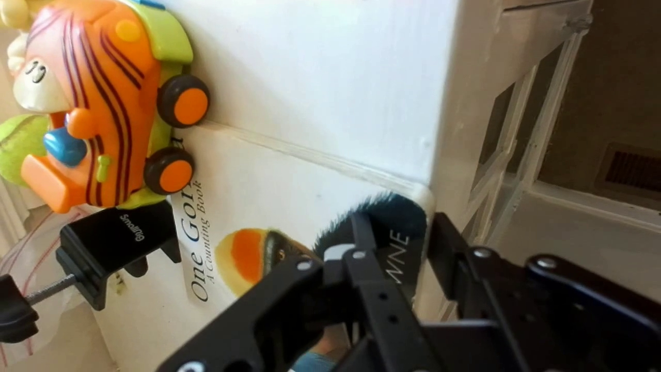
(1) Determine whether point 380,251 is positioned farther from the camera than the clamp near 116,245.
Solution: No
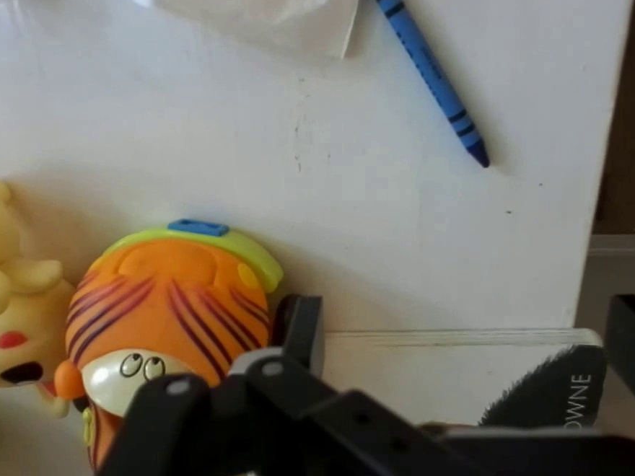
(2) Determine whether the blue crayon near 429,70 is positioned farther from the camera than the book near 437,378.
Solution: No
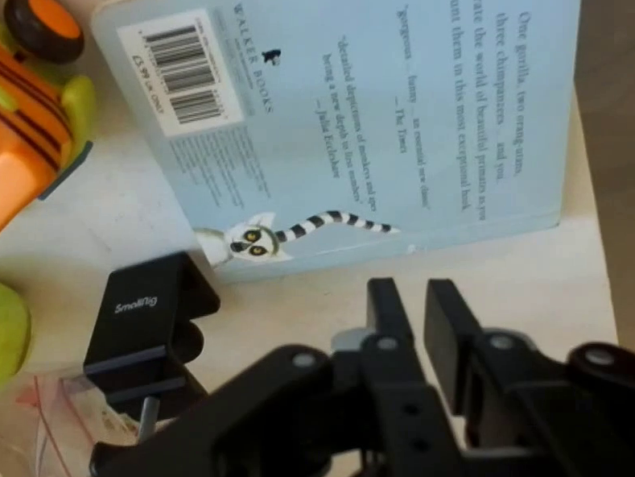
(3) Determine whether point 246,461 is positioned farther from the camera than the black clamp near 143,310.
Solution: No
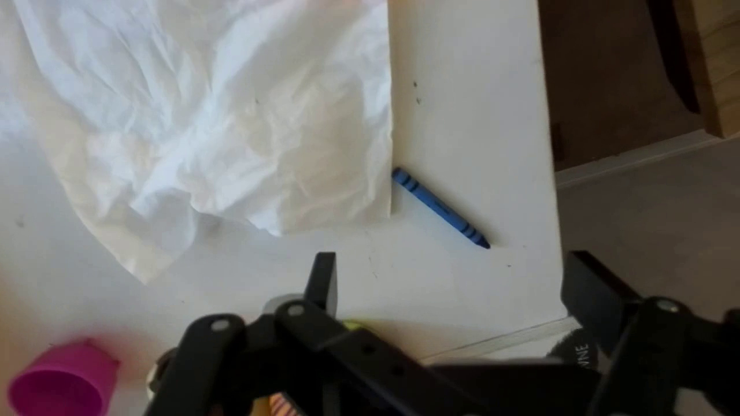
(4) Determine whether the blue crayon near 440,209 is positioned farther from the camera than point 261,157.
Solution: Yes
